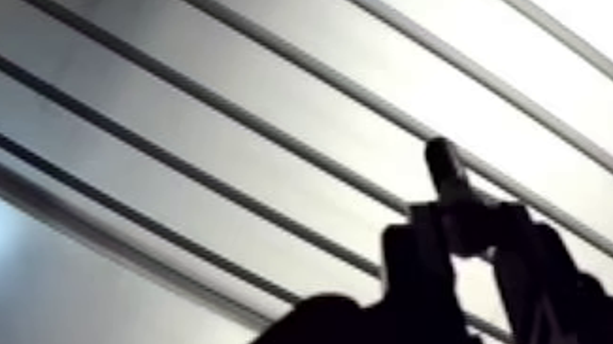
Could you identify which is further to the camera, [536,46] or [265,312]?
[265,312]

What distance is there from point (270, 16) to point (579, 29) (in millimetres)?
187

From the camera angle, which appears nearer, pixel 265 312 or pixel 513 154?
pixel 513 154

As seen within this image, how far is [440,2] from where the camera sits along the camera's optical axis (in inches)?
16.11

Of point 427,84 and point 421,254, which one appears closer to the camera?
point 421,254

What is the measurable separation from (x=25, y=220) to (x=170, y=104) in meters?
0.131

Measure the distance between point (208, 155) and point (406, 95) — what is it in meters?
0.129

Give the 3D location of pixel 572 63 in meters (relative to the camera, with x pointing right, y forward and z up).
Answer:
(0.164, 0.423, 0.067)

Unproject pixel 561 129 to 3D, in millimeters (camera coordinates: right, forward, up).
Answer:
(165, 450, 27)

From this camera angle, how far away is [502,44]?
41.9 centimetres

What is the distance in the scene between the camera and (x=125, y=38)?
1.386ft

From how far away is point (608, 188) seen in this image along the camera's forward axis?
45.9 cm

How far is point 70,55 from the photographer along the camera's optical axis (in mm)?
429

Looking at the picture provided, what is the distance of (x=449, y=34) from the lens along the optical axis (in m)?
0.417

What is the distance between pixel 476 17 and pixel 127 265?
27.9 cm

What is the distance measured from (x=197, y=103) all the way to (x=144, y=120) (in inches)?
1.42

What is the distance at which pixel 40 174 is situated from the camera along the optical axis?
464 mm

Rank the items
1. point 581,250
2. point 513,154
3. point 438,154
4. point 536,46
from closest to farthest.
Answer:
point 438,154
point 536,46
point 513,154
point 581,250

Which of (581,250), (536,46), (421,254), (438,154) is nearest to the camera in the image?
(421,254)

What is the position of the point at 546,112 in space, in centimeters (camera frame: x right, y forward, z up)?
(15.2, 44.2, 3.8)

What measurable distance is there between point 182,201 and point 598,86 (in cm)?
27.8

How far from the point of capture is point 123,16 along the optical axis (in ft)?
1.369

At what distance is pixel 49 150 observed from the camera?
456 mm
